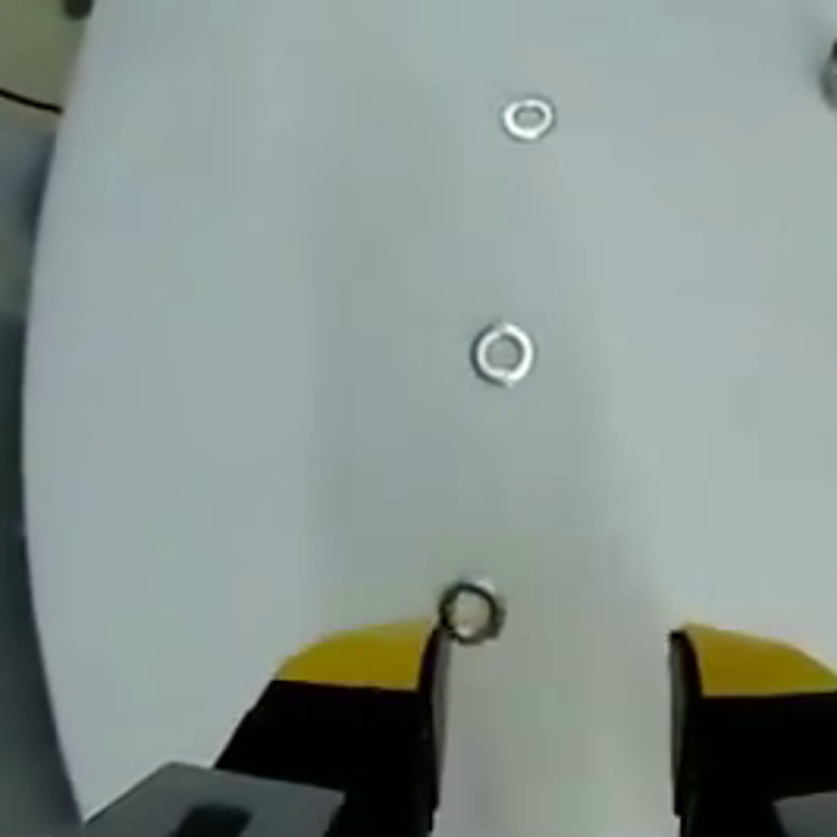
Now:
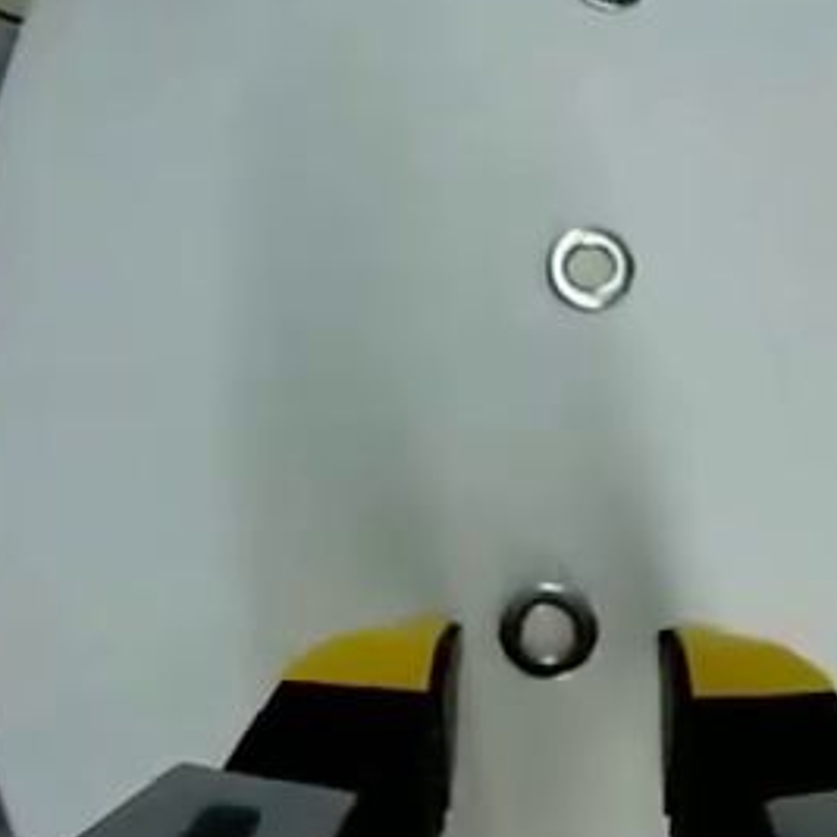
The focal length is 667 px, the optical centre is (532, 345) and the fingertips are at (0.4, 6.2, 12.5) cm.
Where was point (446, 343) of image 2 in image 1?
[402, 411]
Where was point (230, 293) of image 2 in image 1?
[246, 371]
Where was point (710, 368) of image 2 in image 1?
[593, 425]
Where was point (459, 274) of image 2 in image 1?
[410, 359]
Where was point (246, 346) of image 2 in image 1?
[259, 412]
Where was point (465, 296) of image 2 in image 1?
[414, 376]
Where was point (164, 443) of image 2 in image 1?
[204, 484]
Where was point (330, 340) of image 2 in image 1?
[320, 408]
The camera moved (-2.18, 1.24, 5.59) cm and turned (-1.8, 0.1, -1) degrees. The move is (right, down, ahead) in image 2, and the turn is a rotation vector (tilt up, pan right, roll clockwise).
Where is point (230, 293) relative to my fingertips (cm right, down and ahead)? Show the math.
In image 1: (246, 371)
Lens distortion: too large to triangulate
Depth by eye ≈ 14.4 cm
Right of the camera ≈ -7.0 cm
Down from the camera ≈ -1.2 cm
Offset = (right, down, depth) − fingertips = (-7.0, -1.2, 14.4) − (0.4, 6.2, 12.5) = (-7.4, -7.4, 1.9) cm
Is that point where the fingertips would close? no
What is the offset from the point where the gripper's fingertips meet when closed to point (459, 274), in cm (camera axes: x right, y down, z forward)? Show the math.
In image 1: (410, 359)
Lens distortion: small
Corrected for the turn = (410, 359) rotated by (1.8, -0.1, 1) degrees = (409, 336)
Parallax in y = 336 − 274 = 62 px
Pixels from centre = 336 − 345 = -9 px
Depth = (focal length × move down − pixels from centre × move ahead) ÷ parallax = (667 × 1.24 − (-9) × 5.59) ÷ 62 = (827.08 − (-50.31)) ÷ 62 = 877.39 ÷ 62 = 14.2 cm
Right of the camera = (x − centre x) × depth ÷ focal length = (459 − 532) × 14.2 ÷ 667 = -1.6 cm
Down from the camera = (y − centre y) × depth ÷ focal length = (274 − 345) × 14.2 ÷ 667 = -1.5 cm
Offset = (right, down, depth) − fingertips = (-1.6, -1.5, 14.2) − (0.4, 6.2, 12.5) = (-2.0, -7.7, 1.7) cm
Is that point where the fingertips would close? no
